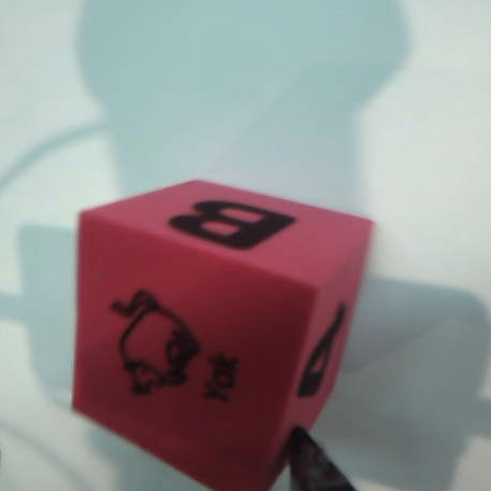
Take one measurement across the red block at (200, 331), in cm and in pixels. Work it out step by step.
Real span: about 6.9 cm
Opposite edges: (169, 463), (234, 189)
Span in the image = sqrt((234 - 169)^2 + (463 - 189)^2) = 282 px
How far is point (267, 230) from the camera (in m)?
0.102
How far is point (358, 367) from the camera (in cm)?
13.6
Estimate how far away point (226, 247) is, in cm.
8.9
